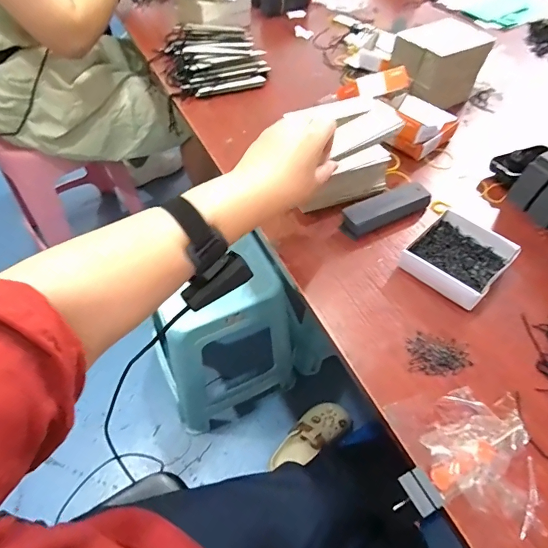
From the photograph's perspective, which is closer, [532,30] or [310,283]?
[310,283]

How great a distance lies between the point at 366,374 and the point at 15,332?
30.9 centimetres

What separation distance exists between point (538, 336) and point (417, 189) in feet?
0.77

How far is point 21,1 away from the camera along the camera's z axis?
740 mm

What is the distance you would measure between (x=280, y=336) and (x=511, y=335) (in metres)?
0.60

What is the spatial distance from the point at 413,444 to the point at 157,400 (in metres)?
0.92

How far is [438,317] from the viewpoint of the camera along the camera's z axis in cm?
44.9

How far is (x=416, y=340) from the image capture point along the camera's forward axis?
0.43m

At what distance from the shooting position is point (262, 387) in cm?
106.5

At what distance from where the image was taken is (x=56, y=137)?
3.191ft

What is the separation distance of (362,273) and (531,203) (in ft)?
0.90

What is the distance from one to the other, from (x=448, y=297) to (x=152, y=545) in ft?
1.38

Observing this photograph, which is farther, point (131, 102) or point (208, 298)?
point (131, 102)

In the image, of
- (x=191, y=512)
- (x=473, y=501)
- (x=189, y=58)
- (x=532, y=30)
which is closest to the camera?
(x=473, y=501)

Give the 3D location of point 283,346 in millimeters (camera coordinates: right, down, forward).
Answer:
(25, 185, 1013)

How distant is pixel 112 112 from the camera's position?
1004 mm

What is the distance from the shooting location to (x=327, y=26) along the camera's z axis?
956 millimetres

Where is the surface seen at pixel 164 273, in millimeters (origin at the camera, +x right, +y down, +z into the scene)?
(-87, -1, 317)

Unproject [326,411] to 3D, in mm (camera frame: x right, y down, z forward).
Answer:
(144, 376, 1085)

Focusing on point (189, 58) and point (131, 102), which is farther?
point (131, 102)

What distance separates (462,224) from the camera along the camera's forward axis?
0.52m

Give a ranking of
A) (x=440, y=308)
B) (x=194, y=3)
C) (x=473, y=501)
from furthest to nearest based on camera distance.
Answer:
(x=194, y=3) → (x=440, y=308) → (x=473, y=501)

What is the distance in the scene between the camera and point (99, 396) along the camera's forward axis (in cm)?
109.2
